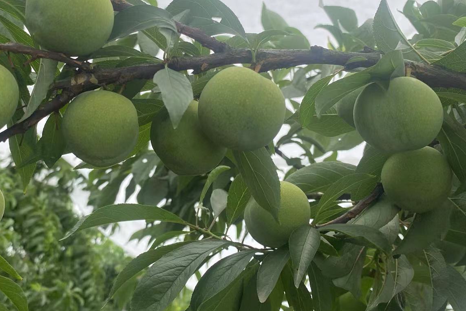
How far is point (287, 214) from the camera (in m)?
0.609
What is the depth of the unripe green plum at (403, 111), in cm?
47.3
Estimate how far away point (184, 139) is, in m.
0.494
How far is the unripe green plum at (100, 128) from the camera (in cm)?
45.6
